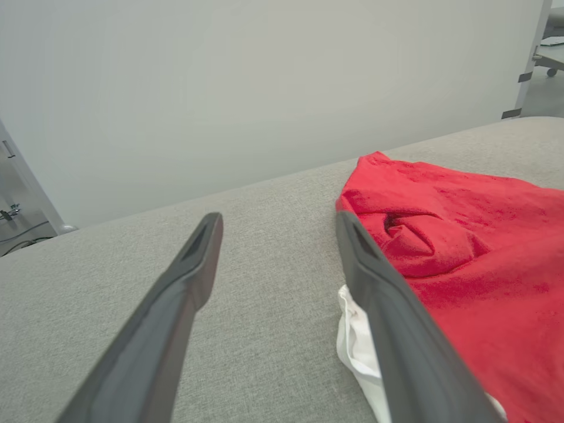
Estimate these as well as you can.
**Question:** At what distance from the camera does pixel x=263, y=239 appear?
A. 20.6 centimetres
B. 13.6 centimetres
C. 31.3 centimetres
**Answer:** C

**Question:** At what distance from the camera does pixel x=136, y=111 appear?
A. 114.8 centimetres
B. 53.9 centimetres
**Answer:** B

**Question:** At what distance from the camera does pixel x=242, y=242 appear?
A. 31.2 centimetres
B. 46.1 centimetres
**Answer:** A

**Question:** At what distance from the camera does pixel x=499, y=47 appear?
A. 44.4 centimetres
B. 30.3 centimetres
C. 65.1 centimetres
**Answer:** C

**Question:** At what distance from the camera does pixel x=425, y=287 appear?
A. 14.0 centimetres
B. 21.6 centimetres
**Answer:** B

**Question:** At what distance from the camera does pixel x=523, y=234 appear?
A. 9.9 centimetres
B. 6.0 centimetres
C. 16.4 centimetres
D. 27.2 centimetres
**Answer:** D

